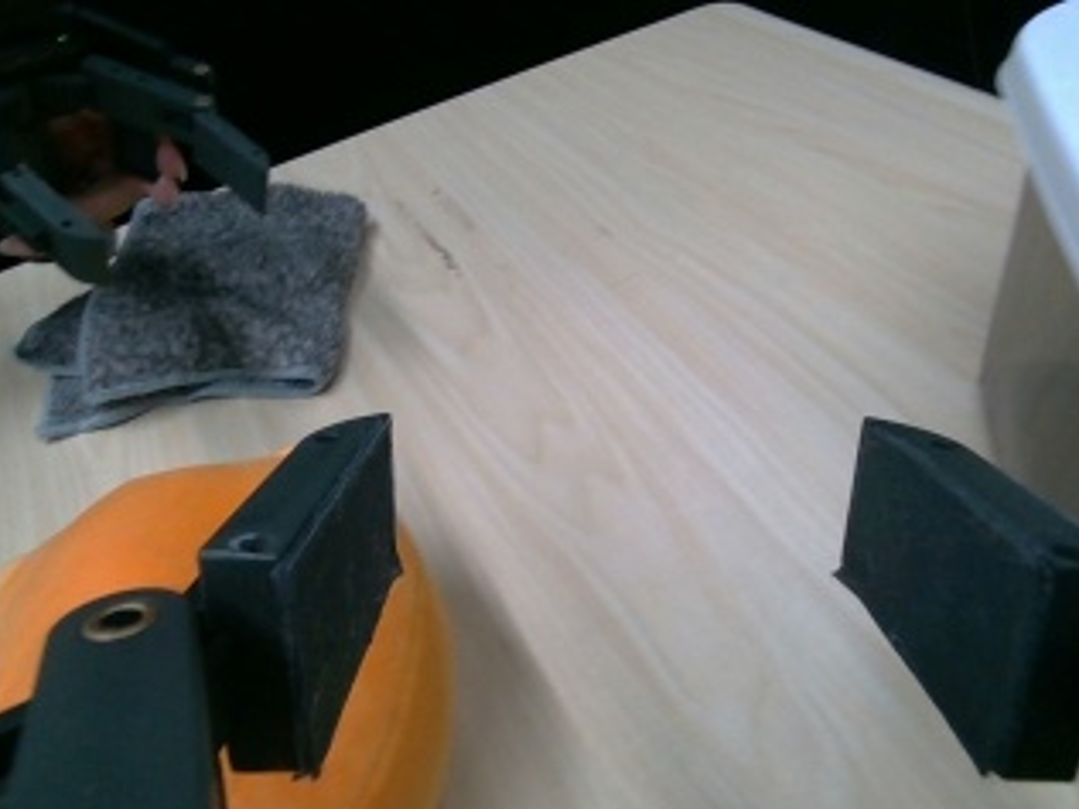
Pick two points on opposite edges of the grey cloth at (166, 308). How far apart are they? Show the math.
Actual size ≈ 16.3 cm
Edge pixels: (28, 333), (354, 276)
Size in the image = √((354 − 28)² + (333 − 276)²) = 331 px
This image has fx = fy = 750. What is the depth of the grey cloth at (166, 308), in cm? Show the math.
Distance = focal length × actual size / size in the image = 750 × 16.3 / 331 = 36.9 cm
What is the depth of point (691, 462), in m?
0.292
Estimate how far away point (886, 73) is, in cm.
49.0
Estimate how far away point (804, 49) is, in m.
0.532
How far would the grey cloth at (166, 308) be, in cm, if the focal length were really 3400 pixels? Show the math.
Distance = focal length × actual size / size in the image = 3400 × 16.3 / 331 = 167.4 cm
